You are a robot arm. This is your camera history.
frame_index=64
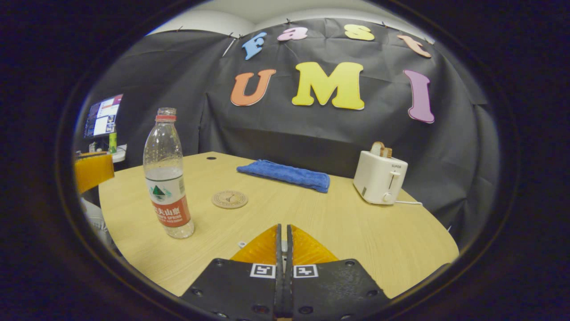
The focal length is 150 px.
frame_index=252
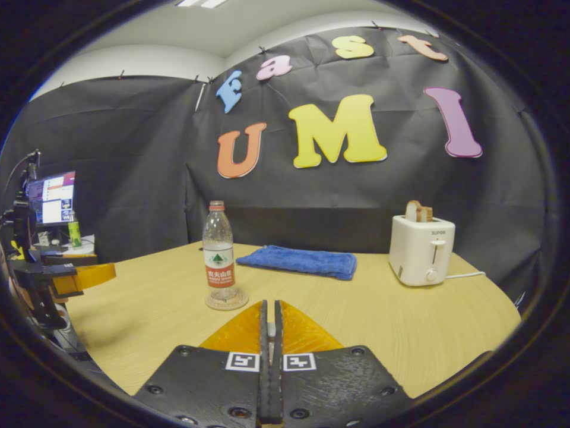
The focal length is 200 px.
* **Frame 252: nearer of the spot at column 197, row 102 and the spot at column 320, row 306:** The spot at column 320, row 306.
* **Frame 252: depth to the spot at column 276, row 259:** 0.54 m.
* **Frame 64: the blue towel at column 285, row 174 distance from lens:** 0.51 m.
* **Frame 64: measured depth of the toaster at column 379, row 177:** 0.35 m.
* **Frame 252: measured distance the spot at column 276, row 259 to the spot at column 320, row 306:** 0.25 m.
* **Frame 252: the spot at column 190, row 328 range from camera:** 0.23 m.
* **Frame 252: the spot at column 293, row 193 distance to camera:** 0.74 m.
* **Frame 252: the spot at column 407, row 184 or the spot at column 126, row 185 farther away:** The spot at column 126, row 185.
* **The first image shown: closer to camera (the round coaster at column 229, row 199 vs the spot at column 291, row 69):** The round coaster at column 229, row 199.
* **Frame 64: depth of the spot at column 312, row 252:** 0.09 m.
